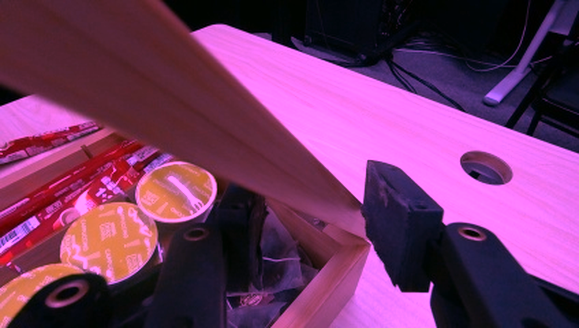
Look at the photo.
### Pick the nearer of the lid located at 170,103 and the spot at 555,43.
The lid located at 170,103.

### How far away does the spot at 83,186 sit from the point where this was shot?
0.21 meters.

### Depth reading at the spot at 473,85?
1.58 meters.

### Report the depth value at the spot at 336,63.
1.71 meters.

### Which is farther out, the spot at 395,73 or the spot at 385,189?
The spot at 395,73.

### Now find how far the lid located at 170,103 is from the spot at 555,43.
2.07 meters.

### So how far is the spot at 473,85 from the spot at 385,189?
1.83 meters.

